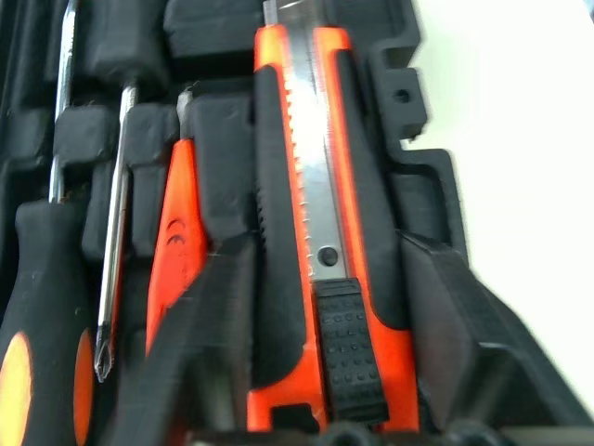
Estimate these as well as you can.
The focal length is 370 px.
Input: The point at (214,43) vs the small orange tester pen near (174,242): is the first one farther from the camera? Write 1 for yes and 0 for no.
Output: 1
